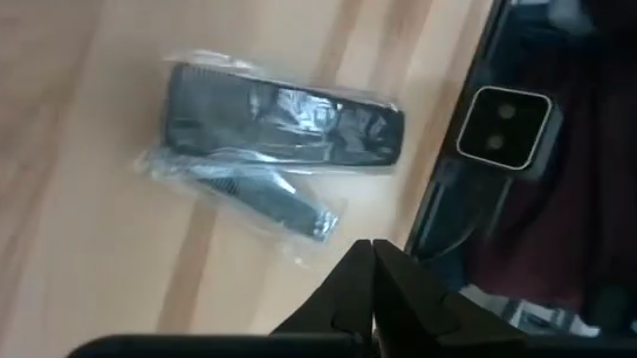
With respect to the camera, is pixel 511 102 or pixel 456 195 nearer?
pixel 511 102

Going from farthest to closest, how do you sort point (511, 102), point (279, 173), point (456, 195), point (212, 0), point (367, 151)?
point (456, 195)
point (511, 102)
point (367, 151)
point (279, 173)
point (212, 0)

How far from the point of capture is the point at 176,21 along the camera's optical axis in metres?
0.120

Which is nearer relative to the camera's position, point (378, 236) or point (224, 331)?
point (224, 331)

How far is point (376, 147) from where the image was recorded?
0.186 meters

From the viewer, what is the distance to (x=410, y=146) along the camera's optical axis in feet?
0.694

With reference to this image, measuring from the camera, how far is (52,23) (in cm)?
10.2

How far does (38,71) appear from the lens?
0.103m

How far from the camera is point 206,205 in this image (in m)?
0.144

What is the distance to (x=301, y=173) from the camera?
16.7 cm

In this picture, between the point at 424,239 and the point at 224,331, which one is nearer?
the point at 224,331

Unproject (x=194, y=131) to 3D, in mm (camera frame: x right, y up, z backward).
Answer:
(-40, 15, -127)

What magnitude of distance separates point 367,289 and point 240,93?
0.089 meters

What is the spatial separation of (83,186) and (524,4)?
27.0cm

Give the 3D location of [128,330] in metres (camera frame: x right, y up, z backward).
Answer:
(-0.068, -0.054, -0.138)

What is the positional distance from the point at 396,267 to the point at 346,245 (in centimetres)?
11.7

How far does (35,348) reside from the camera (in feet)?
0.397

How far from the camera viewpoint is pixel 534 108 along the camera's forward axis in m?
0.197

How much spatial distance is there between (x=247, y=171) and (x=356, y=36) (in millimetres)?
76

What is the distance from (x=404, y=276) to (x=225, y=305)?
0.107m

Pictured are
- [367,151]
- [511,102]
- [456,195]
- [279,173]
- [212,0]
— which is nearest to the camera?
[212,0]

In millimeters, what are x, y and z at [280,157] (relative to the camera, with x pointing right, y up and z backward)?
(-15, 9, -153)

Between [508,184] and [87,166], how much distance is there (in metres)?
0.198
